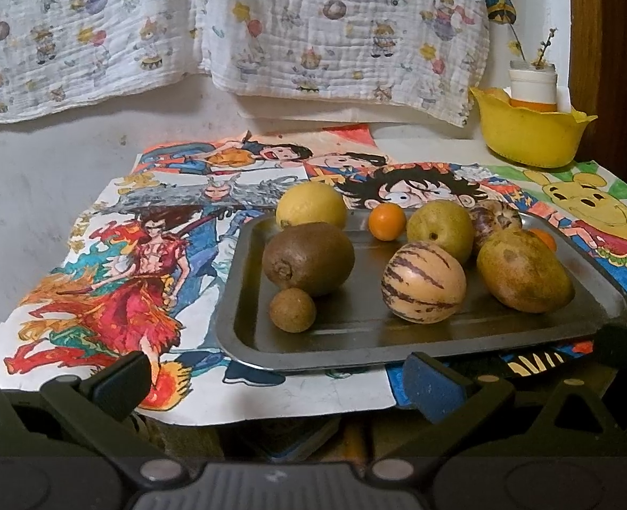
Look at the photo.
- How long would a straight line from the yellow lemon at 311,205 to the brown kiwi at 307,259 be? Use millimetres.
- Estimated: 77 millimetres.
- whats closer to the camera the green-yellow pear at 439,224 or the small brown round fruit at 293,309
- The small brown round fruit is closer to the camera.
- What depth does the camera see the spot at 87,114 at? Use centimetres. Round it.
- Roughly 56 centimetres.
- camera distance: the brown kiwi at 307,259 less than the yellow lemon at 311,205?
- Yes.
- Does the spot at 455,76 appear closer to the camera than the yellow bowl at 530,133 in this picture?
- No.
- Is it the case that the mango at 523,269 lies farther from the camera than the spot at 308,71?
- No.
